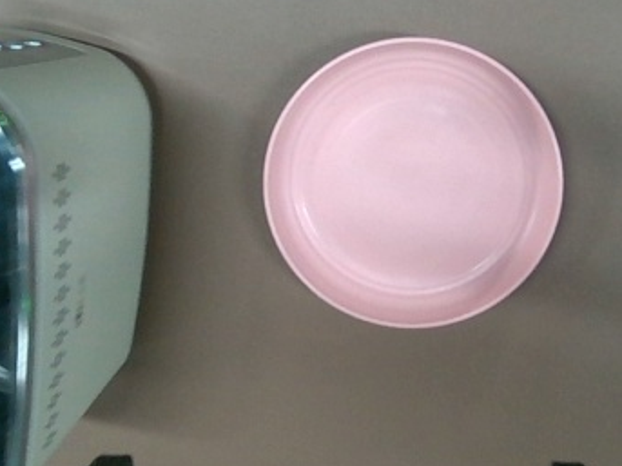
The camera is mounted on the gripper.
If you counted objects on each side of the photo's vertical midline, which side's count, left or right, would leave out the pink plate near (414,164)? left
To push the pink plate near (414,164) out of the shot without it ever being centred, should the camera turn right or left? left
